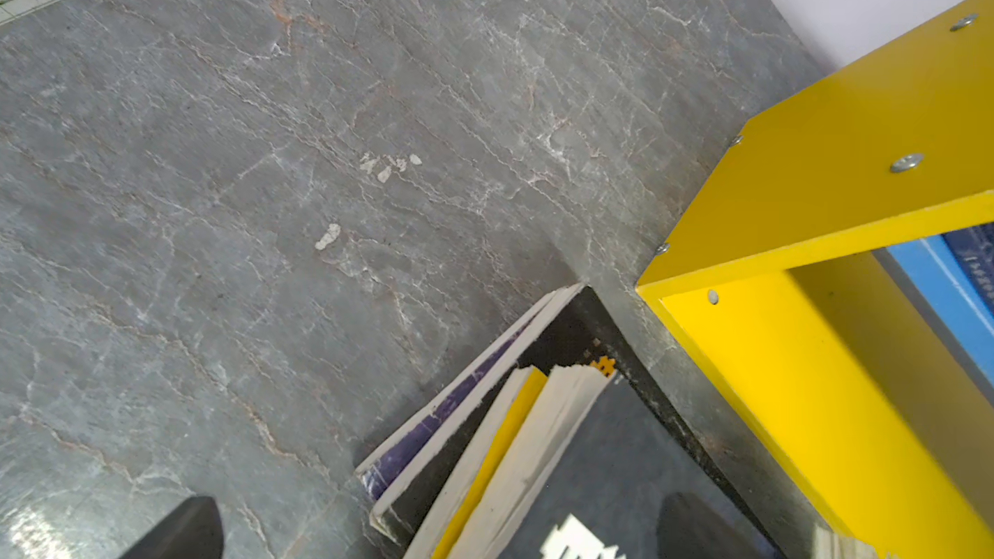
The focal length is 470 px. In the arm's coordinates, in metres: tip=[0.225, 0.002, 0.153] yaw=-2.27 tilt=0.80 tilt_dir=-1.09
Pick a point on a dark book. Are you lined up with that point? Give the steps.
Dark book: pixel (973, 243)
Spot straight below the gripper: (312, 450)
Error right in the image ≈ 0.219 m
Error up in the image ≈ 0.075 m
Image right, in the arm's axes = (cos(yaw), sin(yaw)) = (cos(-2.27), sin(-2.27)) = (-0.644, -0.765)
Image up, in the arm's axes = (-sin(yaw), cos(yaw)) = (0.765, -0.644)
Move = error right × image right + error up × image up = 0.219 × (-0.644, -0.765) + 0.075 × (0.765, -0.644) = (-0.084, -0.216) m
Target = tip + move = (0.225, 0.002) + (-0.084, -0.216) = (0.141, -0.214) m
Distance to move = √((-0.084)² + (-0.216)²) = 0.232 m
Lined up (within 0.02 m)? 0.232 ≥ 0.02, so no
